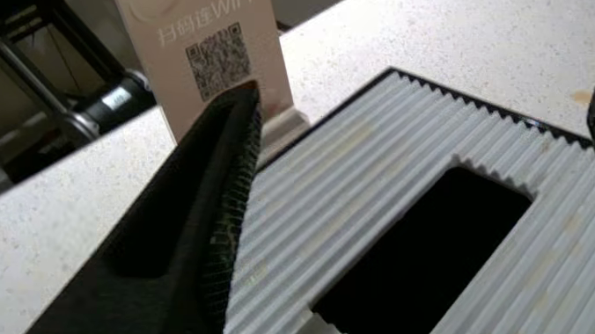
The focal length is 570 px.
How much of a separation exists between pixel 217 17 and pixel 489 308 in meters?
0.293

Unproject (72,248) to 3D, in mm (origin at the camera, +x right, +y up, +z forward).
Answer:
(-144, -52, 400)

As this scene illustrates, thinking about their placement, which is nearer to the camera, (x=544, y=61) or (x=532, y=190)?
(x=532, y=190)

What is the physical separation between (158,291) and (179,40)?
310 mm

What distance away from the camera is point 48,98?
4.039 ft

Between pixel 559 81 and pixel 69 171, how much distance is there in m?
0.389

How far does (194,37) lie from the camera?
1.231ft

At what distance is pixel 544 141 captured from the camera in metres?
0.176

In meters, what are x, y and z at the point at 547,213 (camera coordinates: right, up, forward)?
(0.070, -0.013, 0.154)

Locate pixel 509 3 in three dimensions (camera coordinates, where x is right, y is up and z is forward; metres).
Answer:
(0.211, 0.164, 0.541)

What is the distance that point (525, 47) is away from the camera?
48.1cm

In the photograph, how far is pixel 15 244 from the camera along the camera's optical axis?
1.353ft

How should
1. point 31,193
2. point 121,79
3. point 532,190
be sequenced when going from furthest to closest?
point 121,79 > point 31,193 > point 532,190

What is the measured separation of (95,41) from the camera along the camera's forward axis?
128.3 centimetres

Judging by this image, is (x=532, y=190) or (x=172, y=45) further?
(x=172, y=45)

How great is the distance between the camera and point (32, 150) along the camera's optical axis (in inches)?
60.22

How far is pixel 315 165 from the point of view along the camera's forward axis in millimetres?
194

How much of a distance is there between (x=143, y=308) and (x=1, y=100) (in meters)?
1.736

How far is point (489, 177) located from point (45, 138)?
1.548 m

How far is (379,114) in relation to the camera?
20.1 centimetres

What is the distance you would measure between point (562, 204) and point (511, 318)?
0.138 feet

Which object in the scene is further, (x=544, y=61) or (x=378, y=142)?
(x=544, y=61)

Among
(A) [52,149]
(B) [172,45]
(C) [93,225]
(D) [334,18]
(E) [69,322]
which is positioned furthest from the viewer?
(A) [52,149]
